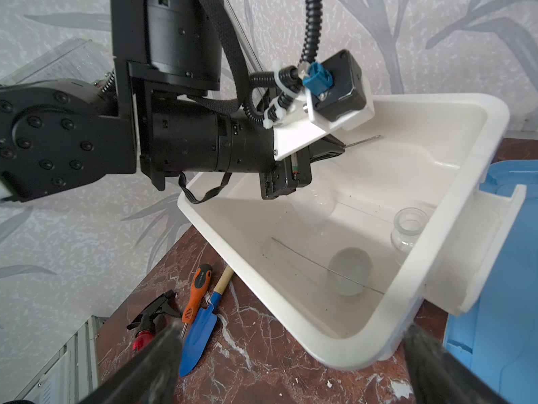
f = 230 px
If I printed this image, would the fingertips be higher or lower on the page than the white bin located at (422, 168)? lower
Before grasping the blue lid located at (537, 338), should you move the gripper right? yes
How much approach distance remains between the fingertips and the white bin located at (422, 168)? roughly 7.5 inches
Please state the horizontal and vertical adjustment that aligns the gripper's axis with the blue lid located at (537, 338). right: 9.2 inches and down: 4.4 inches
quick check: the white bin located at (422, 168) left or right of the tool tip right
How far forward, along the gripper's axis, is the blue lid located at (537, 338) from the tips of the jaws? roughly 2.9 inches
